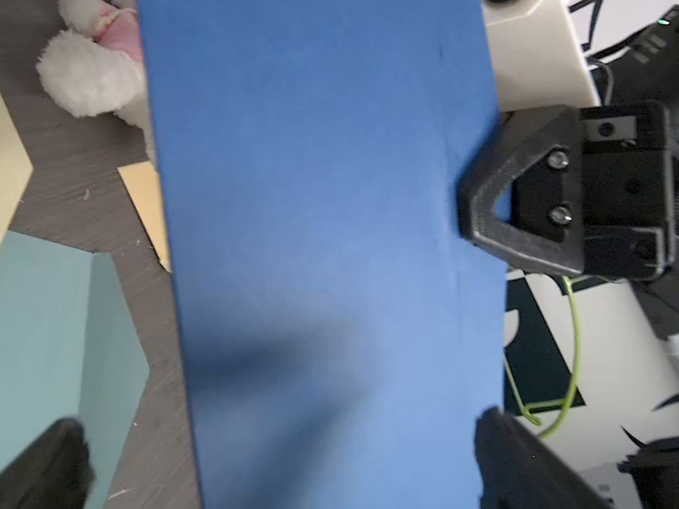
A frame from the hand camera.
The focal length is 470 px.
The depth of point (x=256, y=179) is 8.8 centimetres.
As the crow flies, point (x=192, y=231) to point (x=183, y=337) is 1.7 centimetres.
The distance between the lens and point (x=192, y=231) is 7.7 centimetres.
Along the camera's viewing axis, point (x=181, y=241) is 7.5 centimetres out.
